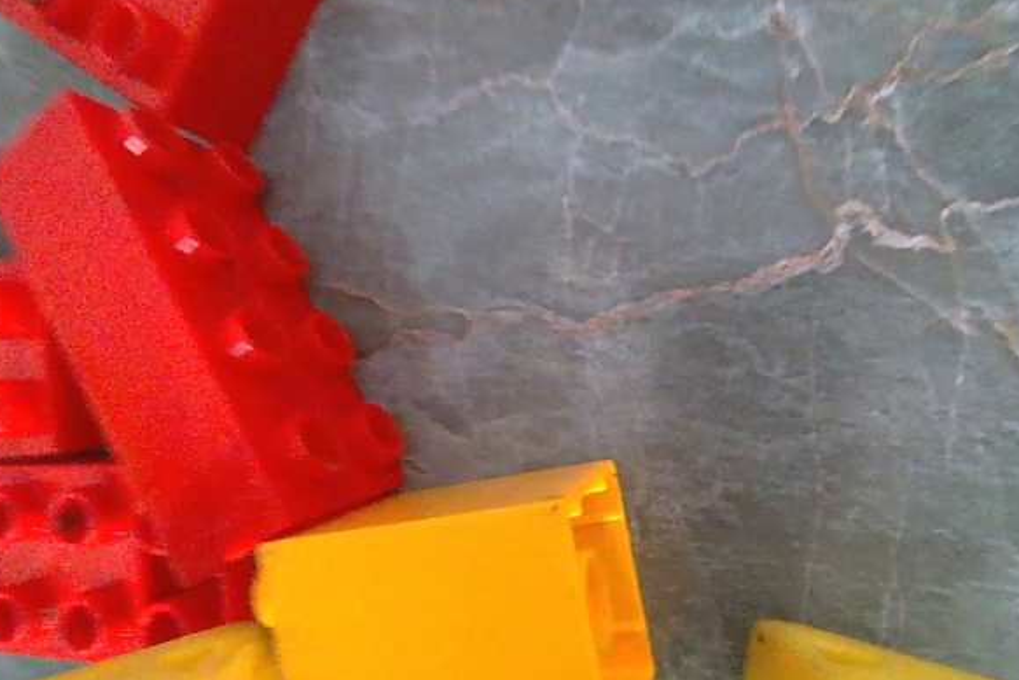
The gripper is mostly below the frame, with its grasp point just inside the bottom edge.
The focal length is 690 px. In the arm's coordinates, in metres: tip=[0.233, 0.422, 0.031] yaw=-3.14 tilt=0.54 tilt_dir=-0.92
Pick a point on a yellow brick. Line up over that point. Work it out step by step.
Yellow brick: pixel (460, 631)
Spot straight below the gripper: (514, 655)
Offset right in the picture ≈ 0.002 m
Offset up in the picture ≈ 0.010 m
Picture right, in the arm's axes = (cos(yaw), sin(yaw)) = (cos(-3.14), sin(-3.14)) = (-1.000, -0.002)
Picture up, in the arm's axes = (-sin(yaw), cos(yaw)) = (0.002, -1.000)
Move = offset right × picture right + offset up × picture up = 0.002 × (-1.000, -0.002) + 0.010 × (0.002, -1.000) = (-0.002, -0.010) m
Target = tip + move = (0.233, 0.422) + (-0.002, -0.010) = (0.231, 0.412) m
Length of the move = √((-0.002)² + (-0.010)²) = 0.010 m
Lined up before the move (within 0.02 m)? 0.010 < 0.02, so yes
